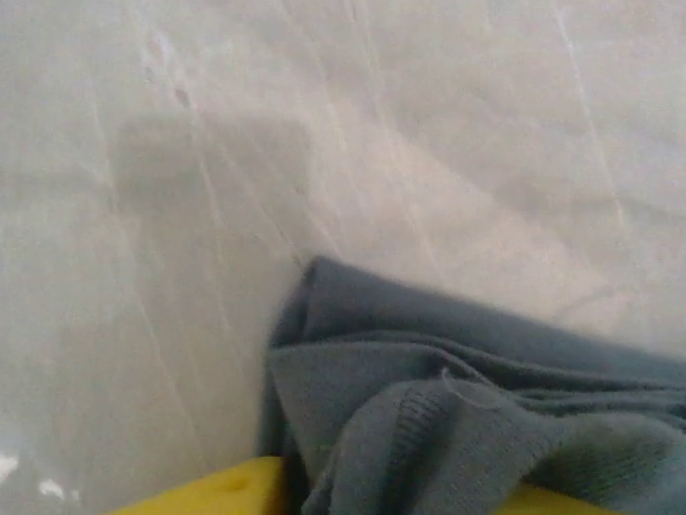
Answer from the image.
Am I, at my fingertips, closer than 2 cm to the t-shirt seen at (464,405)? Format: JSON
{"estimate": false}
